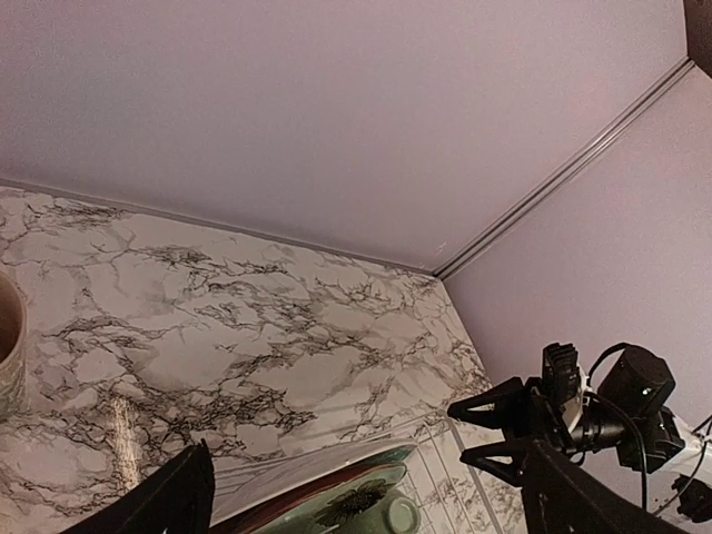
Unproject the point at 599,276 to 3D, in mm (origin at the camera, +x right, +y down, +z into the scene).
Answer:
(554, 5, 764)

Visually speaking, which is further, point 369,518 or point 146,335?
point 146,335

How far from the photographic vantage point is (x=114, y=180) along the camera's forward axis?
45.0 centimetres

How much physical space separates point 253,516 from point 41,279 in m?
0.358

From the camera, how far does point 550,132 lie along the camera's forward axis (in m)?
0.709

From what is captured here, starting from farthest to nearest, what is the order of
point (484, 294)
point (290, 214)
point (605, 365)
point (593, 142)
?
point (484, 294) > point (593, 142) > point (605, 365) > point (290, 214)

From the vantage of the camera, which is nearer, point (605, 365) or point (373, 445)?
point (373, 445)

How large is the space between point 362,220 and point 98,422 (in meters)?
0.586

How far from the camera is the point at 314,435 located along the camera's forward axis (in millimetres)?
467

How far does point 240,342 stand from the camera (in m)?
0.483

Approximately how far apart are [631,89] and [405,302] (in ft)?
2.473

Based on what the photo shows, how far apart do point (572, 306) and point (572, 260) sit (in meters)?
0.110

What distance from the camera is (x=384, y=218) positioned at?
767 millimetres

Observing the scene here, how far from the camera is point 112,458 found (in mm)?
283

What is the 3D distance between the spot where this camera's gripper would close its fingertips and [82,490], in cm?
33.8

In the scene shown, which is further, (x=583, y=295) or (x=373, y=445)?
(x=583, y=295)

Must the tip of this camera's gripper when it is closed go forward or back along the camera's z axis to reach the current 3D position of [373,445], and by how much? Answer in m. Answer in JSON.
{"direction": "forward", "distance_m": 0.153}

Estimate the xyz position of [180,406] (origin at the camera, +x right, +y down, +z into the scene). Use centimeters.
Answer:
(-20.6, 14.9, 37.2)

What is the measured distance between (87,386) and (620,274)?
98.2 cm

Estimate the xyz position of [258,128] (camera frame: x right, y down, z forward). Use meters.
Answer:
(-0.147, -0.205, 0.487)

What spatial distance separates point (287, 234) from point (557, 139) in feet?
2.059

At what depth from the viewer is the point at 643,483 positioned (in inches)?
11.31

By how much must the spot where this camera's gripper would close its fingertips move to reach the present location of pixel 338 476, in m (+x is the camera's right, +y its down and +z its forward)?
(-0.017, 0.081, 0.131)

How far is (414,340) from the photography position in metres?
0.764

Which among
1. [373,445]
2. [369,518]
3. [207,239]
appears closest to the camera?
[373,445]

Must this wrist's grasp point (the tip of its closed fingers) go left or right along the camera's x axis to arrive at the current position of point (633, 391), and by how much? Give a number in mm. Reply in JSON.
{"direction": "right", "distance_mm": 260}

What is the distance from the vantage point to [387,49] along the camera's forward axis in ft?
1.464
